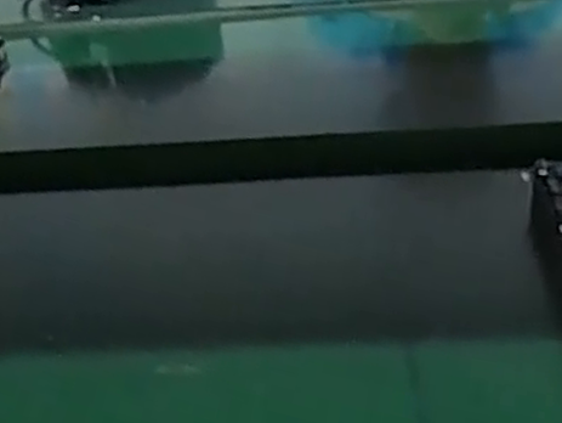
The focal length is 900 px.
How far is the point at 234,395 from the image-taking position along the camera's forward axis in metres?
0.454

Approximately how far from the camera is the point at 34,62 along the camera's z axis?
39.12 inches

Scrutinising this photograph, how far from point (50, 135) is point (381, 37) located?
521 millimetres

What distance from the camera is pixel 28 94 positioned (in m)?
1.002

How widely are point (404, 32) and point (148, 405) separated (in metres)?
0.974

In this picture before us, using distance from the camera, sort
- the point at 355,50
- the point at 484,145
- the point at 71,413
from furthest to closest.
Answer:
the point at 355,50
the point at 484,145
the point at 71,413

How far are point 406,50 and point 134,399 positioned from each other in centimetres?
97.5

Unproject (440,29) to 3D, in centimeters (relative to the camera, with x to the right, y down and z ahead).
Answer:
(19.1, -21.9, 108.3)

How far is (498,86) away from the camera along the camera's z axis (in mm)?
1315

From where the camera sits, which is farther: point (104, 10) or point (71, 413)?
point (104, 10)

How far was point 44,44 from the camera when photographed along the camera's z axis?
3.249 ft

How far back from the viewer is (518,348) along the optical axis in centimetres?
47.6

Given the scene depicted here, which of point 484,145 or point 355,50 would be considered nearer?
point 484,145

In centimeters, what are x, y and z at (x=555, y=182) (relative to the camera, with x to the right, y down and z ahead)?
(16.6, -1.8, 55.4)

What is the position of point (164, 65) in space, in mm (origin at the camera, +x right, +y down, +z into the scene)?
(-143, -180, 1090)

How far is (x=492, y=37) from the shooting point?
127.8cm

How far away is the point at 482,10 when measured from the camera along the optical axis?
1.082 metres

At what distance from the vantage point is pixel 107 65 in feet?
3.321

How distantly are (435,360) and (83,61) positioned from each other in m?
0.671

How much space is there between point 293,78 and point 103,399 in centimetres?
87.3

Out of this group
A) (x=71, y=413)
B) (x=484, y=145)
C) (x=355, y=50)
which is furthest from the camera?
(x=355, y=50)

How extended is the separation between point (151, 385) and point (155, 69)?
685 millimetres
